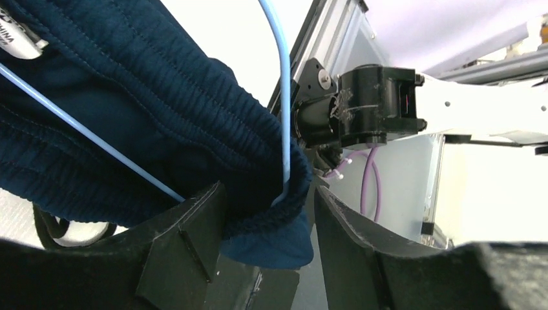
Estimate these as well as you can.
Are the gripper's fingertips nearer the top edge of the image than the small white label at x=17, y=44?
No
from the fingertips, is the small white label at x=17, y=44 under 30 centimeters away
Yes
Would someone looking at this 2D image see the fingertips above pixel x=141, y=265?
Yes
